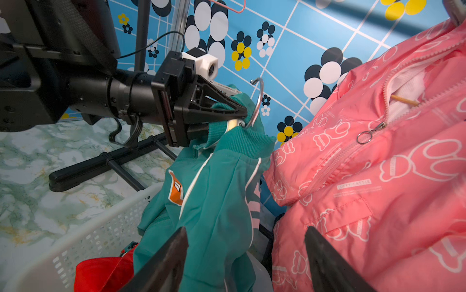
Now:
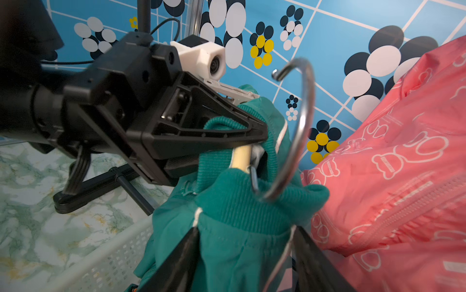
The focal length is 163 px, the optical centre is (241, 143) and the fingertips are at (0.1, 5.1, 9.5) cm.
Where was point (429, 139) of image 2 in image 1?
[341, 123]
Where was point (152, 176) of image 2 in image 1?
[176, 139]
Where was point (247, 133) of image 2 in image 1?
[236, 112]
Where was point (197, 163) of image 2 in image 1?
[207, 128]
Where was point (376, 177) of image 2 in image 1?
[315, 150]
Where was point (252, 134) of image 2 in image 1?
[238, 113]
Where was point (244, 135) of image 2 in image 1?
[234, 113]
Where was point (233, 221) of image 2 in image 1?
[233, 149]
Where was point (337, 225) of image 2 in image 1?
[291, 184]
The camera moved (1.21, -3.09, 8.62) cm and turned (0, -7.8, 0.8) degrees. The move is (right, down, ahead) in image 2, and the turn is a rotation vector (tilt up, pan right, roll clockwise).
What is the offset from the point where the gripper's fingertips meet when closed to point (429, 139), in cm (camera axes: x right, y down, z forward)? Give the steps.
Match in image 1: (341, 123)
Lens distortion: small
Corrected for the turn = (341, 123) rotated by (0, 7.8, -0.8) degrees = (374, 119)
Shift in x = 374 − 429 = -55 px
Pixels from centre = 374 − 241 = 133 px
Depth = (focal length × move right − pixels from centre × move ahead) ÷ shift = (163 × 1.21 − 133 × 8.62) ÷ (-55) = (197.23 − 1146.46) ÷ (-55) = -949.23 ÷ (-55) = 17.3 cm
Right of the camera = (x − centre x) × depth ÷ focal length = (429 − 241) × 17.3 ÷ 163 = 20.0 cm
Down from the camera = (y − centre y) × depth ÷ focal length = (139 − 143) × 17.3 ÷ 163 = -0.4 cm
Offset = (right, down, depth) − fingertips = (20.0, -0.4, 17.3) − (0.1, 5.1, 9.5) = (19.9, -5.5, 7.8) cm
Between the fingers? no
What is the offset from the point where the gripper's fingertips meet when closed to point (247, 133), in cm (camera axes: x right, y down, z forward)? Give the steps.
Match in image 1: (236, 112)
Lens distortion: small, but non-square pixels can throw off triangulation
Estimated depth ≈ 11.8 cm
Right of the camera = (x − centre x) × depth ÷ focal length = (247 − 241) × 11.8 ÷ 163 = 0.4 cm
Down from the camera = (y − centre y) × depth ÷ focal length = (133 − 143) × 11.8 ÷ 163 = -0.7 cm
Offset = (right, down, depth) − fingertips = (0.4, -0.7, 11.8) − (0.1, 5.1, 9.5) = (0.3, -5.8, 2.3) cm
Between the fingers? no
